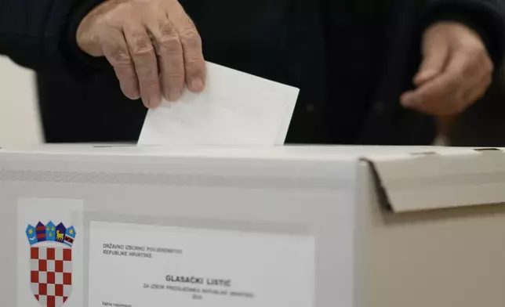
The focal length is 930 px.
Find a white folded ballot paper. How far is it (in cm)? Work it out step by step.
Position in the image: (224, 113)
Opposite edges: (143, 127), (296, 99)
Size in pixels = √((296 - 143)² + (127 - 99)²) = 156 px
Physical size ≈ 14.5 cm
Depth = focal length × physical size / size in pixels = 930 × 14.5 / 156 = 86.4 cm
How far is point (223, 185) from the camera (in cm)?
71.1
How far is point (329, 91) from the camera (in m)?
1.187
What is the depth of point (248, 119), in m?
0.854
